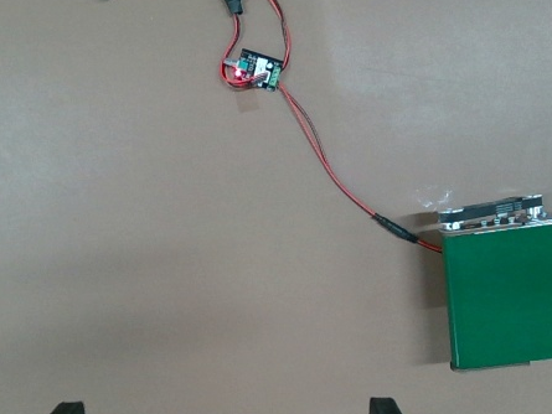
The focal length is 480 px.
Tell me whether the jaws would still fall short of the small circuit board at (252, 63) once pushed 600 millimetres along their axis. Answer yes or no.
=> no
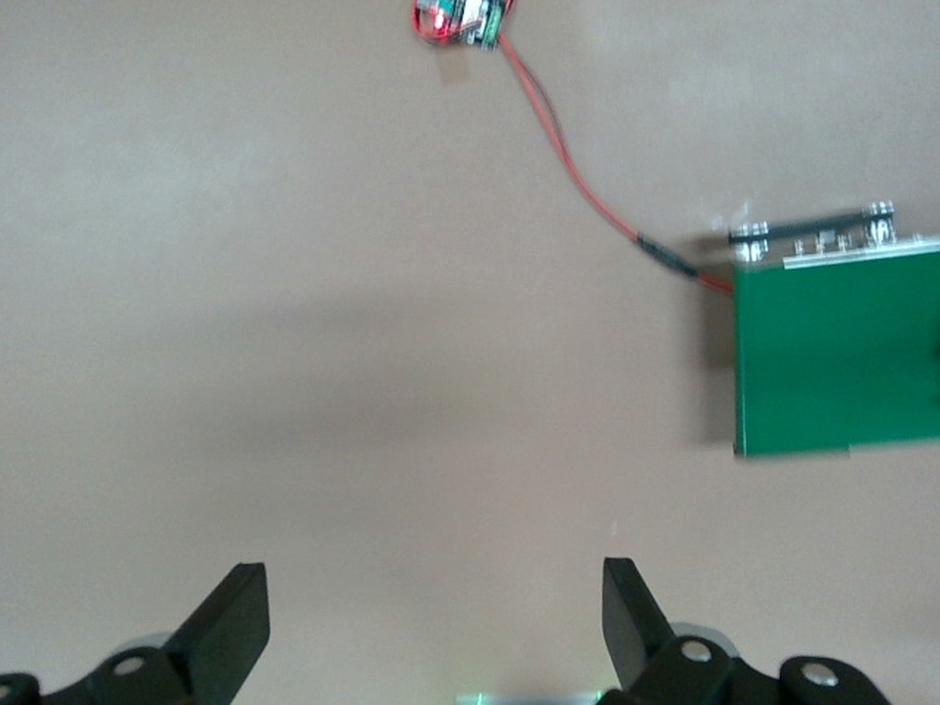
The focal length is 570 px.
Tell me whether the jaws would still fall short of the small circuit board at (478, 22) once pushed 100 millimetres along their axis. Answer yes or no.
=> yes
